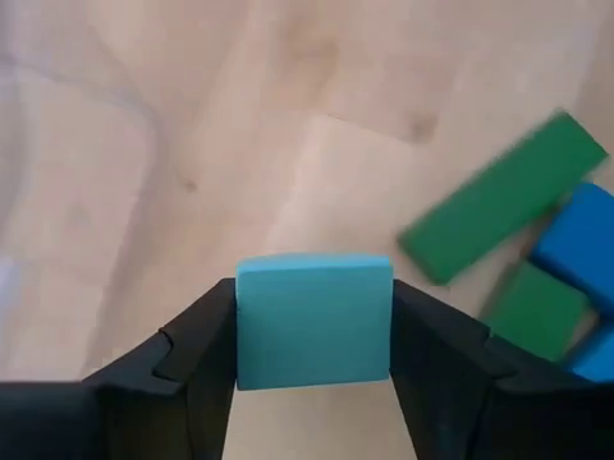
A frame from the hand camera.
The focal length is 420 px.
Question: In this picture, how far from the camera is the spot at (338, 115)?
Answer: Approx. 17.6 cm

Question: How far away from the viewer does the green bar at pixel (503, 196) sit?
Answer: Approx. 15.6 cm

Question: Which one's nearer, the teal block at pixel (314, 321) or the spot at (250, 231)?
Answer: The teal block at pixel (314, 321)

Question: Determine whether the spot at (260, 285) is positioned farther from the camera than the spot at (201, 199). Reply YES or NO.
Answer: NO

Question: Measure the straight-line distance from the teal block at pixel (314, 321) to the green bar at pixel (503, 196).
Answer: Approx. 9.9 cm

